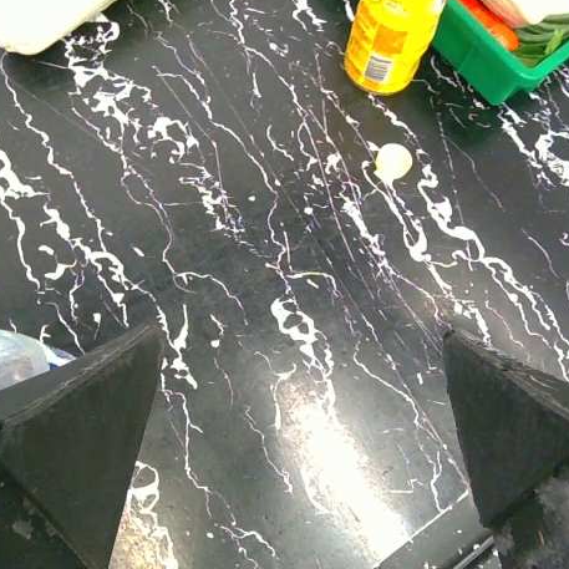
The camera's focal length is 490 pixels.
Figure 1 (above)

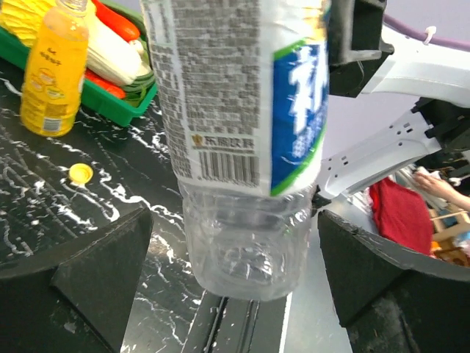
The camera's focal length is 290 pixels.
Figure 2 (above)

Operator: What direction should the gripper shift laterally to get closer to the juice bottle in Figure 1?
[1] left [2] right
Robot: [2] right
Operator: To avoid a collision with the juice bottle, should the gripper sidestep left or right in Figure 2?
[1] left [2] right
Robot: [2] right
